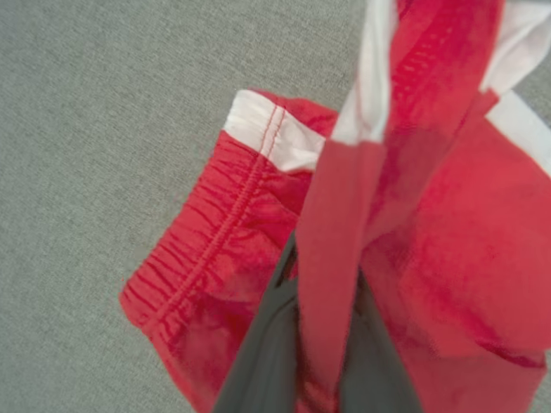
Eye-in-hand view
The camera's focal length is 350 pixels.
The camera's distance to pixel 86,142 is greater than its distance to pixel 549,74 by 46 mm.
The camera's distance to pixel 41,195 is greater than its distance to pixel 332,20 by 34 mm.
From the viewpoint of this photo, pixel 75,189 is 199 mm away.
